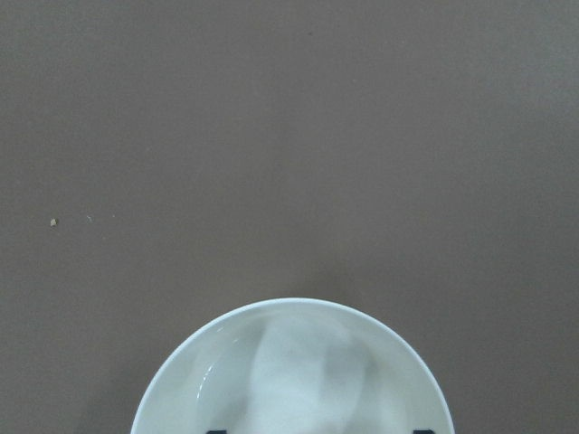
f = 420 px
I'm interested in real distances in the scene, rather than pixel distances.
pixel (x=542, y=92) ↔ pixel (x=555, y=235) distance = 2.9 in
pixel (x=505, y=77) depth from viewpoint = 8.6 in
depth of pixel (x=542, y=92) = 8.6 in
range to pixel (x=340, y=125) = 8.3 in
